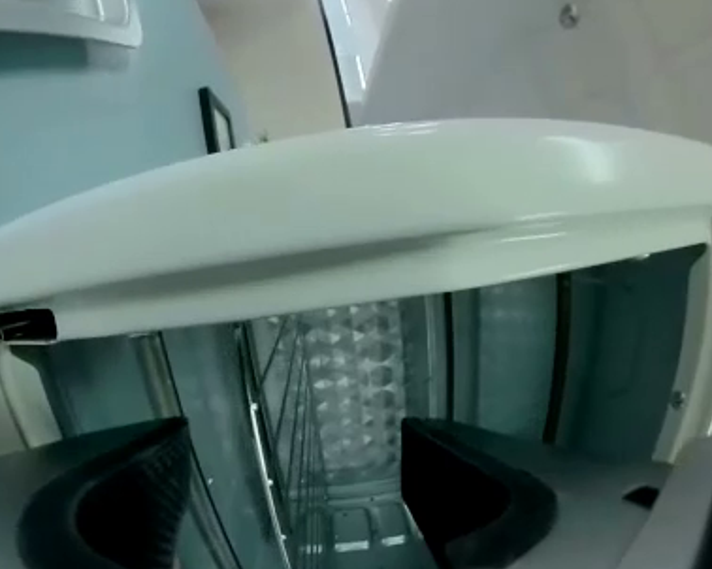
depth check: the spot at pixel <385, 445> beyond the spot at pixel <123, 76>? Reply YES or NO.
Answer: YES
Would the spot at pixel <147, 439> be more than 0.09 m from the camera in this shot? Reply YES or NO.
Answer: NO
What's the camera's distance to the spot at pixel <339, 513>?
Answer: roughly 0.298 m
